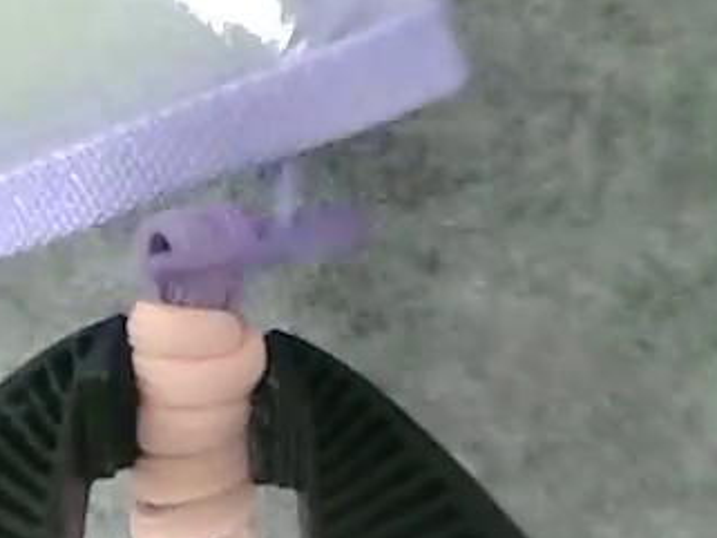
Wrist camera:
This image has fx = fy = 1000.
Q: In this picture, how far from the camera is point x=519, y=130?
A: roughly 6.6 in
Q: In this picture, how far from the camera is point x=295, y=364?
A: roughly 4.8 in
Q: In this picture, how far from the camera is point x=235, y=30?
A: roughly 6.1 in
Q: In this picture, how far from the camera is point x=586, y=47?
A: roughly 6.4 in
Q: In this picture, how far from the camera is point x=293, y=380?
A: roughly 4.6 in
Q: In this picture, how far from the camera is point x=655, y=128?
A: roughly 6.7 in
